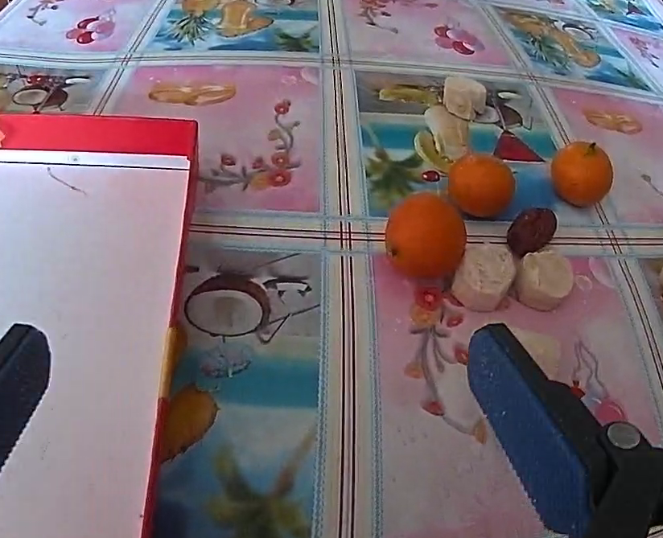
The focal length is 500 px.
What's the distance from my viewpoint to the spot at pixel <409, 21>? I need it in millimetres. 347 millimetres
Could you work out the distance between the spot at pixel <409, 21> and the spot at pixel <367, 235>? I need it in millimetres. 224 millimetres
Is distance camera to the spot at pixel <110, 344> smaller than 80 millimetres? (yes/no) no
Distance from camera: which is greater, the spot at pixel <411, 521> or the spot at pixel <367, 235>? the spot at pixel <367, 235>
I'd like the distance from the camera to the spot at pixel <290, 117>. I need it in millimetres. 261 millimetres
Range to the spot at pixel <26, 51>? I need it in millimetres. 283 millimetres
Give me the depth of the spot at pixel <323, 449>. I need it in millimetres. 156 millimetres
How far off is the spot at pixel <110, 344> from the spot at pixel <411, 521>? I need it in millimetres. 120 millimetres
